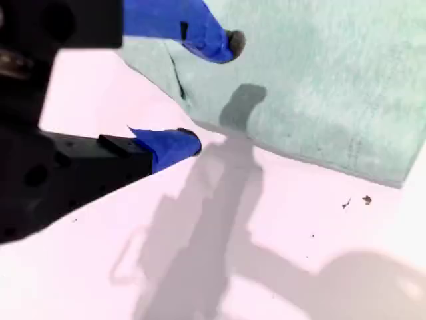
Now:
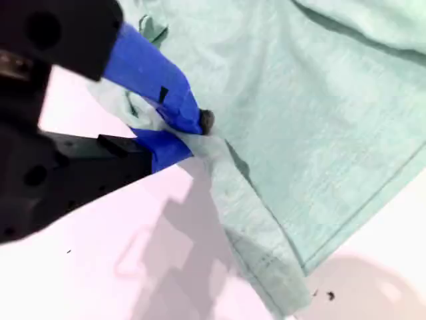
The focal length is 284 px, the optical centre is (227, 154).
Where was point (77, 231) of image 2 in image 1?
[78, 218]
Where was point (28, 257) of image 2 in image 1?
[27, 254]
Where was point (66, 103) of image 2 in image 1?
[63, 96]
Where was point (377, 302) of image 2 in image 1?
[397, 233]
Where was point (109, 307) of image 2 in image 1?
[113, 291]
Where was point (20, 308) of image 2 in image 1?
[19, 309]
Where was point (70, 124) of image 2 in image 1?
[68, 115]
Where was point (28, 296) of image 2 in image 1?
[27, 295]
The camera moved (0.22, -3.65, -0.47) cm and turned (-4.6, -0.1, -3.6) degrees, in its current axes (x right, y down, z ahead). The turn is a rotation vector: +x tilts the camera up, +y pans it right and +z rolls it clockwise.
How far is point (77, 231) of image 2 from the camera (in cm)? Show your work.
Match in image 1: (78, 218)
Lens distortion: too large to triangulate
Estimated depth ≈ 22.1 cm
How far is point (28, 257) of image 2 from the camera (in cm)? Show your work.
Match in image 1: (27, 254)
Lens distortion: too large to triangulate
Estimated depth ≈ 25.0 cm
